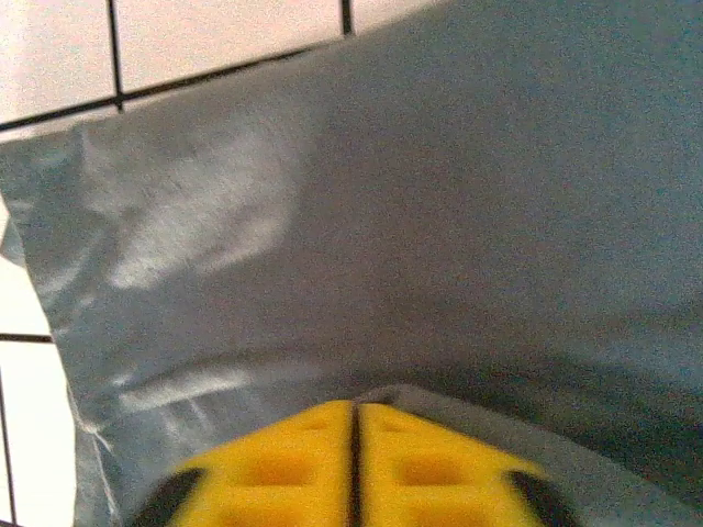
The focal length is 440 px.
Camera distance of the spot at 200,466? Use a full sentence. The spot at 200,466 appears at a camera distance of 6.5 cm.
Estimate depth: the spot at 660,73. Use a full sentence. The estimated depth of the spot at 660,73 from the camera is 9.7 cm.
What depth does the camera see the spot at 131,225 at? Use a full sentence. The spot at 131,225 appears at a camera distance of 15.3 cm.
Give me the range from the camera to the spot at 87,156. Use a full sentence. In this image, the depth of the spot at 87,156 is roughly 16.1 cm.
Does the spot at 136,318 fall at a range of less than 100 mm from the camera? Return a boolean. False
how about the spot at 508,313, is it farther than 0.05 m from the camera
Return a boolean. True
